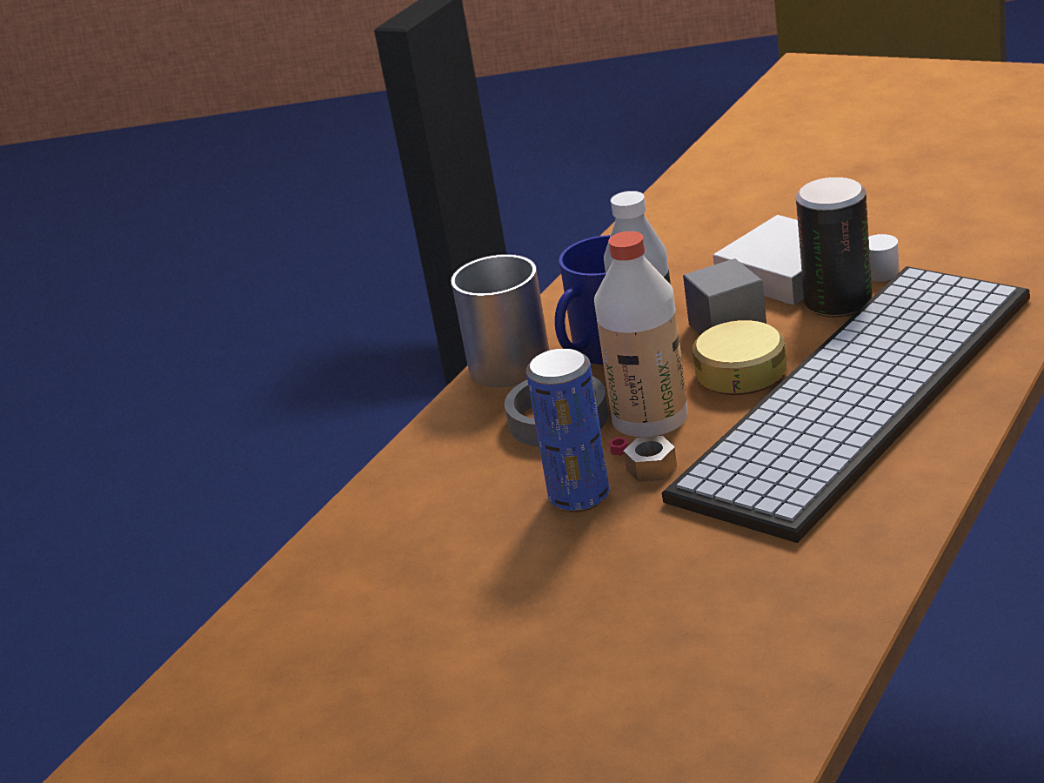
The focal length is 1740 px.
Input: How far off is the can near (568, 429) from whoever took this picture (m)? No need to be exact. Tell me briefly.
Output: 1.4 m from the camera.
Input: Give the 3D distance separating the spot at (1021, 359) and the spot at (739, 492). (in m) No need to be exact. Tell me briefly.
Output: Straight line: 0.3 m.
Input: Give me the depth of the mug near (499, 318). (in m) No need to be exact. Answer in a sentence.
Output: Its depth is about 1.6 m.
